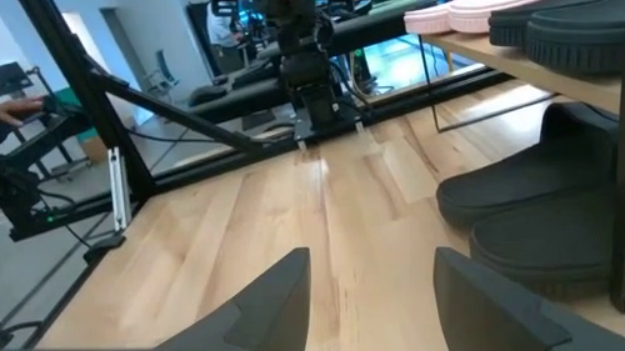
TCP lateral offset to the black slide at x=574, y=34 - Right 10.8 centimetres.
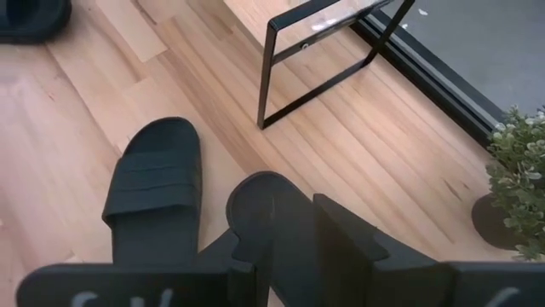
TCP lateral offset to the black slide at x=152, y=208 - Left 12.2 centimetres.
